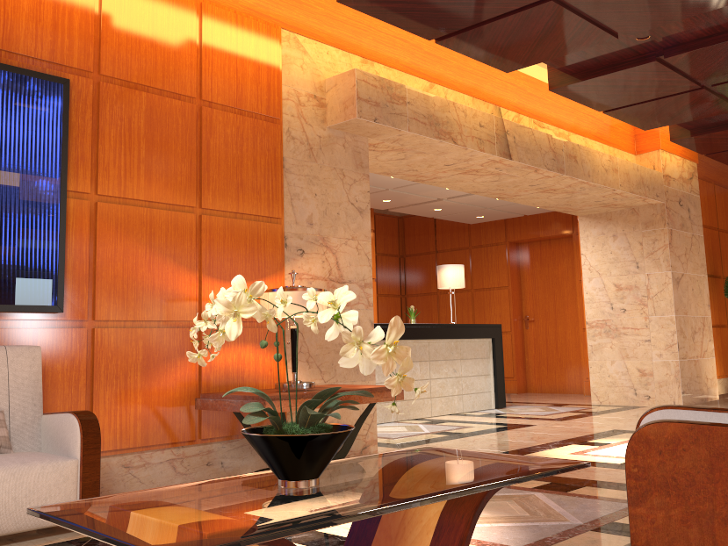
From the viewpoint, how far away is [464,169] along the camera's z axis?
833 centimetres

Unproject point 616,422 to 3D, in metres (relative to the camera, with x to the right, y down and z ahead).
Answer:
(2.73, 1.62, 8.61)

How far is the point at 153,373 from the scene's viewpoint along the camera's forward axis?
5100 millimetres

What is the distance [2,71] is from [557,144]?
6.05 meters

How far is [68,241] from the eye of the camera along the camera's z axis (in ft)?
15.5

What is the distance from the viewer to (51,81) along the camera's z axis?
467 cm

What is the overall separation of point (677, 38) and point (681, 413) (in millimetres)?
4277

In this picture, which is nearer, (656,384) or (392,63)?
(392,63)

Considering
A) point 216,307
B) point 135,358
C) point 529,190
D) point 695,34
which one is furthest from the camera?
point 529,190

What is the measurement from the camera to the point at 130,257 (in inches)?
198

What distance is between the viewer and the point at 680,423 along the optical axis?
2.75 meters

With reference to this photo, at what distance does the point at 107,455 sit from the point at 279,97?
2.97 metres

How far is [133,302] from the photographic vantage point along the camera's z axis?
5.03 meters

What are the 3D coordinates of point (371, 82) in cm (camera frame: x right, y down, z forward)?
(6, -160, 647)

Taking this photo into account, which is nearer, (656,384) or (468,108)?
(468,108)

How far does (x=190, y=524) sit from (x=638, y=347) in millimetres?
10094

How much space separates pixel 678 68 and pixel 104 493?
5928 millimetres

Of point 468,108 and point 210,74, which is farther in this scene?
point 468,108

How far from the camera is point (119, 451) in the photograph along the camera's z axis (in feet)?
16.1

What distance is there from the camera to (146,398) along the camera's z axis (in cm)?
505

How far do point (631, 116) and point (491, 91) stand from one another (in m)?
1.54

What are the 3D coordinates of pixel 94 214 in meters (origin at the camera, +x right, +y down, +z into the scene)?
(-1.72, -0.37, 4.90)

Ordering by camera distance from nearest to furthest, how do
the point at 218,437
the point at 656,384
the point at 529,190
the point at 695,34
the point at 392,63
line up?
the point at 218,437, the point at 695,34, the point at 392,63, the point at 529,190, the point at 656,384
